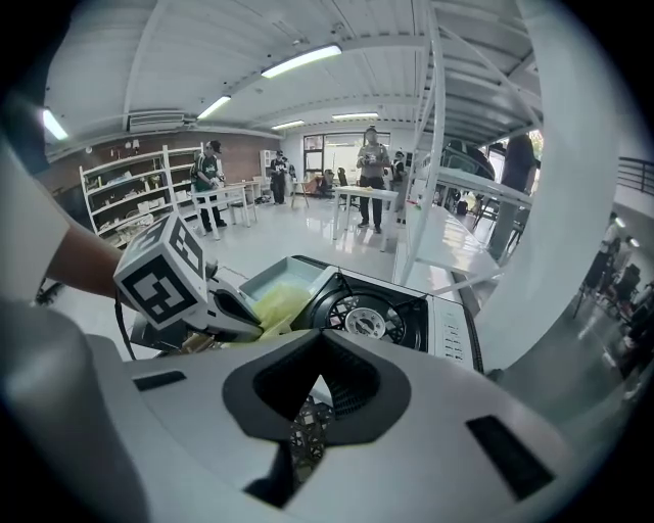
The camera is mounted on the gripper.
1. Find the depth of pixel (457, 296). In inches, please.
41.4 inches
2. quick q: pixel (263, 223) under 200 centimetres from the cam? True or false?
False
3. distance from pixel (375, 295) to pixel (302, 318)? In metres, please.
0.150 metres
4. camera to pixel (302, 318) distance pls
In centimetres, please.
25.8 centimetres
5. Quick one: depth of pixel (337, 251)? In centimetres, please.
205.7 centimetres
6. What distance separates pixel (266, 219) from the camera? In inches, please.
126.0 inches
